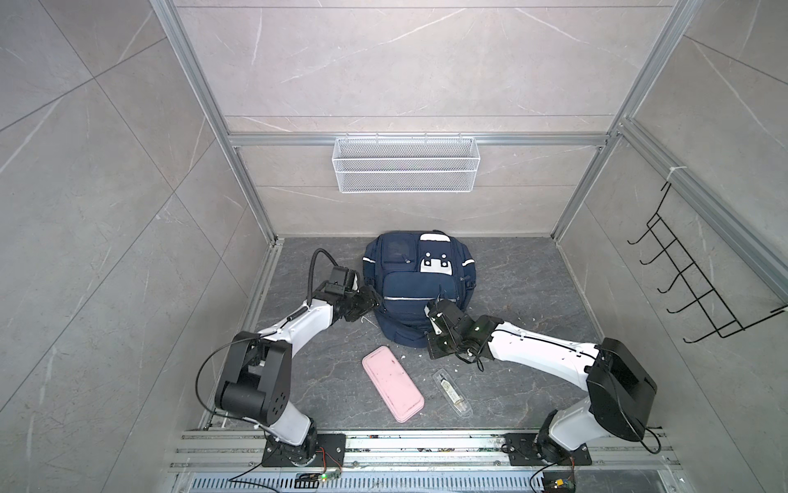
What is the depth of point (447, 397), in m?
0.824
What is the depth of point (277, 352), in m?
0.461
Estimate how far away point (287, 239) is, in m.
1.243
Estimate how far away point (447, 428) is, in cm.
78.7
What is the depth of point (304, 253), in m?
1.175
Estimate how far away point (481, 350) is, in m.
0.604
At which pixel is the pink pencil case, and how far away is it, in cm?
(402, 396), 80.9 cm
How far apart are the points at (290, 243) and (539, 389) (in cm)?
102.4
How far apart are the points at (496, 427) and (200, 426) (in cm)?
81.1
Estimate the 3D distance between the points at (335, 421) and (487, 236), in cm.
87.1
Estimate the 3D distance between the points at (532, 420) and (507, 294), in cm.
40.2
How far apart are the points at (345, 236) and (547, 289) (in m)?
0.799
